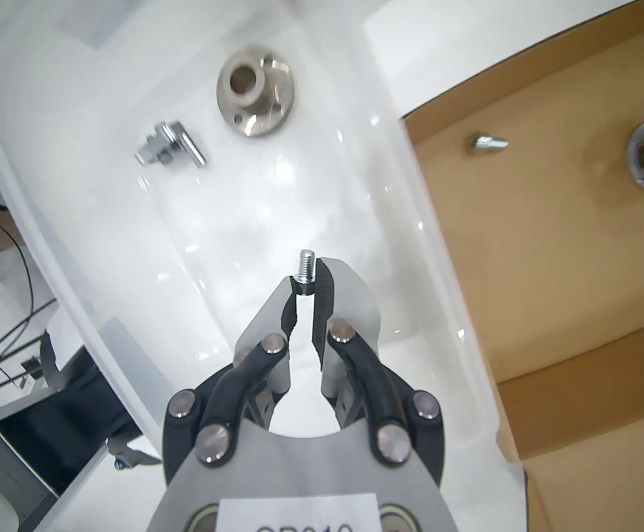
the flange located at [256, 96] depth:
160 mm
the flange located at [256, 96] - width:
56 mm
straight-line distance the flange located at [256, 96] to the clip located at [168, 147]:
83 mm
